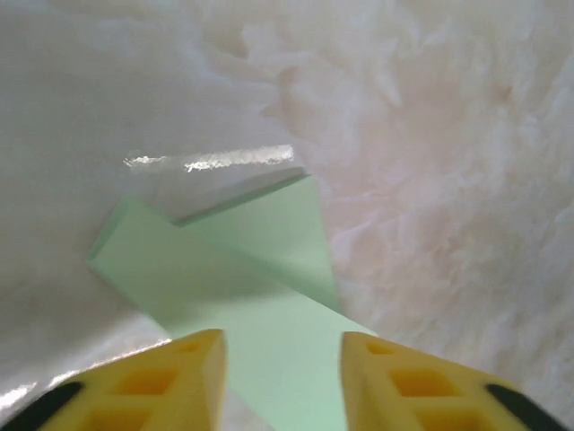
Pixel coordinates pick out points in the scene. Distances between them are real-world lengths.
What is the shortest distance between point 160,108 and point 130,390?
2.76 inches

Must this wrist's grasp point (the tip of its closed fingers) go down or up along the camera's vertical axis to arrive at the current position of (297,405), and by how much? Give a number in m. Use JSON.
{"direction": "down", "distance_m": 0.038}

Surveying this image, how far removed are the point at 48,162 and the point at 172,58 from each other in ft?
0.137

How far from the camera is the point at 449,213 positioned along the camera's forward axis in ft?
0.576

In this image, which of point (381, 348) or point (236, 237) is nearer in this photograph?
point (381, 348)

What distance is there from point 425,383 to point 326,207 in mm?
74

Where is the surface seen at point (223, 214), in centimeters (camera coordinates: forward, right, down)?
(11.1, -1.8, -0.1)

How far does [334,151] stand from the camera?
131 mm

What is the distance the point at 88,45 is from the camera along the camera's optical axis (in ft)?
0.281

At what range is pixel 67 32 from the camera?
0.083m

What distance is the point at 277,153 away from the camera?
11.9 cm

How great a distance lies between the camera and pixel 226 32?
10.2cm

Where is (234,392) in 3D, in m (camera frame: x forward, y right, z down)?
(0.128, -0.017, 0.063)

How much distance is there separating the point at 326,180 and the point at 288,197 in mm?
19

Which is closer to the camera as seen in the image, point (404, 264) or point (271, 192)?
point (271, 192)

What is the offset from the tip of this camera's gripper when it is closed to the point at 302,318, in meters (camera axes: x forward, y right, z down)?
(0.036, 0.007, 0.002)

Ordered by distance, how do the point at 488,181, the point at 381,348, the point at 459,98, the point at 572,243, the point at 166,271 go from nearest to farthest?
the point at 381,348, the point at 166,271, the point at 459,98, the point at 488,181, the point at 572,243

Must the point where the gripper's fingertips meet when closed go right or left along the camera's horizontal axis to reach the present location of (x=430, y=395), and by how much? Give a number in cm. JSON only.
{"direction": "right", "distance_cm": 3.0}

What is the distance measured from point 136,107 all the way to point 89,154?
0.018m

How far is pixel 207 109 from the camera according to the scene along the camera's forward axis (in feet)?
0.341

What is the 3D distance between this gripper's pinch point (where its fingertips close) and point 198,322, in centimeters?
3.0

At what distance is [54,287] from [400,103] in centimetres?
13.7

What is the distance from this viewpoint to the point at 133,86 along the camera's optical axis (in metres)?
0.092

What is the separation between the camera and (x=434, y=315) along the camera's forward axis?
0.185m

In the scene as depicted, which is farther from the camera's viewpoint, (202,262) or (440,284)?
(440,284)

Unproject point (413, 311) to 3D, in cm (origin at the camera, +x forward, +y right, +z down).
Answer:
(17.5, 6.6, 4.6)

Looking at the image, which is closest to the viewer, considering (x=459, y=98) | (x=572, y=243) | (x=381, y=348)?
(x=381, y=348)
